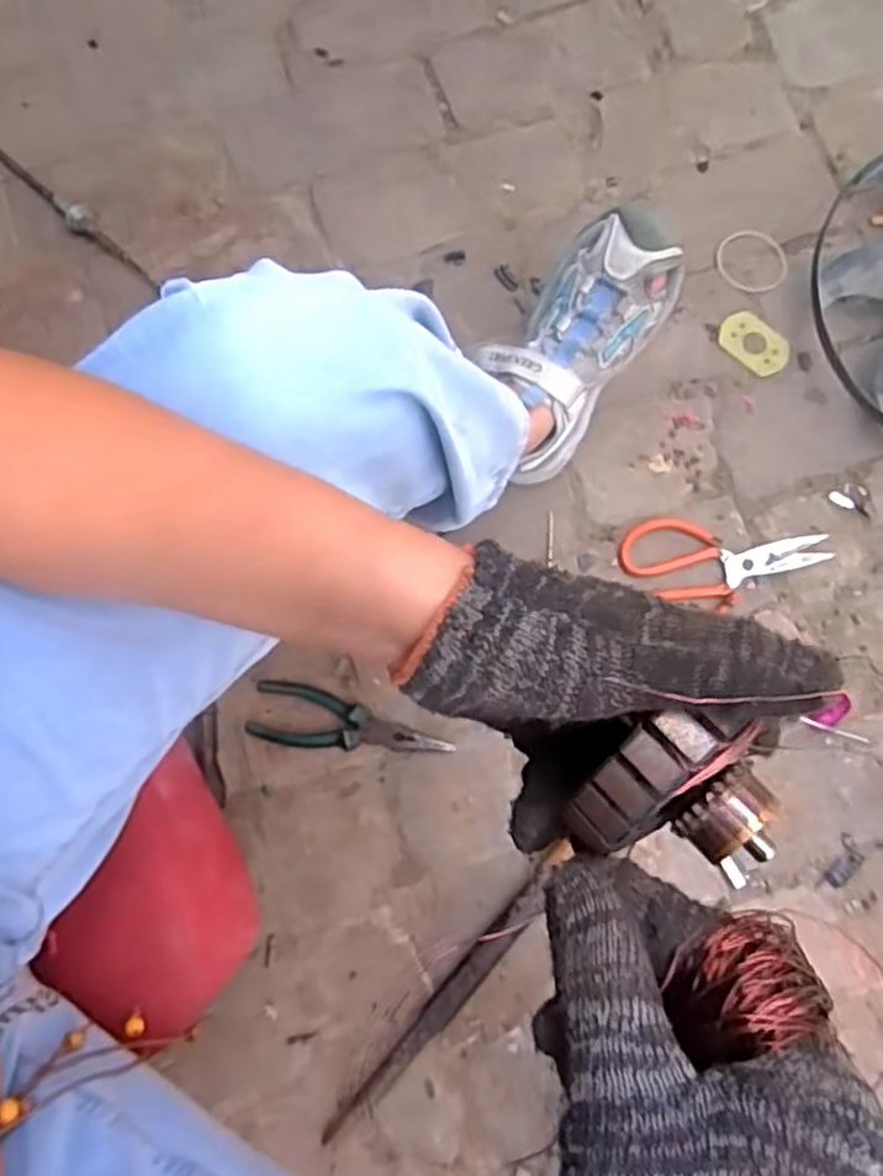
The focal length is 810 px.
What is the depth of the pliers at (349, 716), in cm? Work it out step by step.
Edges: (245, 726), (453, 751)
Actual size across the line of sight: about 19.4 cm
Apparent size = sqrt((453 - 245)^2 + (751 - 726)^2) = 209 px
Distance from the camera = focal length * actual size / apparent size = 810 * 19.4 / 209 = 75.2 cm
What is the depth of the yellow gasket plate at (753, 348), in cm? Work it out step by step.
Edges: (723, 320), (784, 368)
Actual size across the line of sight: about 7.9 cm
Apparent size = sqrt((784 - 723)^2 + (368 - 320)^2) = 78 px
Distance from the camera = focal length * actual size / apparent size = 810 * 7.9 / 78 = 82.0 cm
